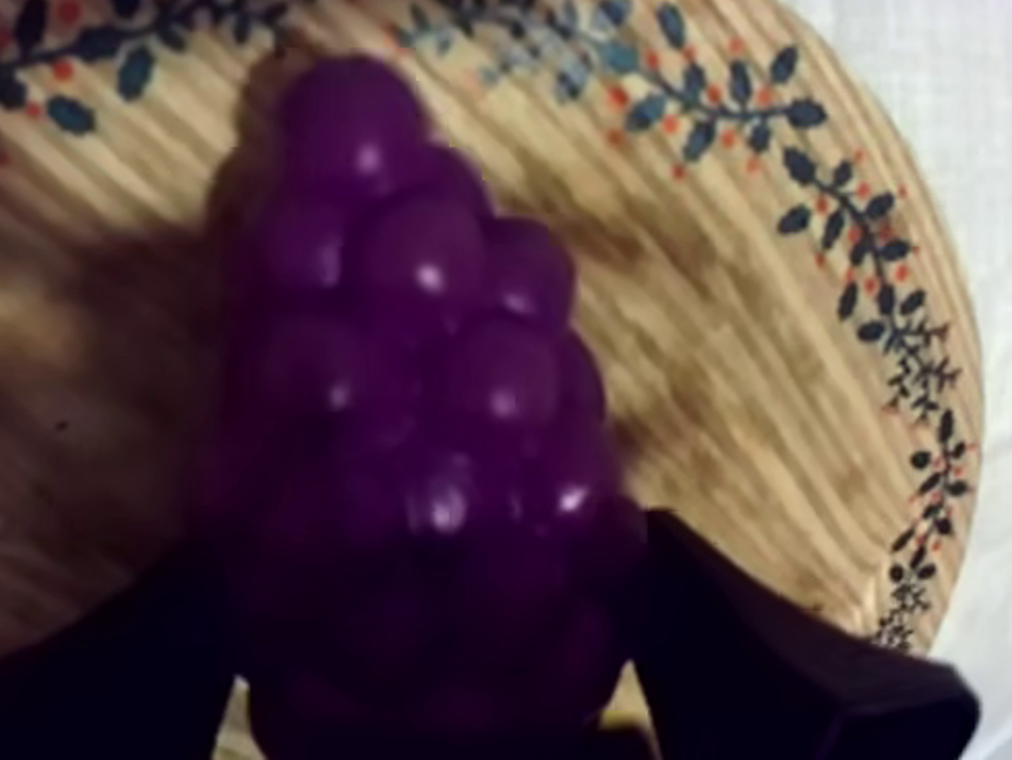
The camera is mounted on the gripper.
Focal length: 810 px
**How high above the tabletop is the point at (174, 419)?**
0.000m

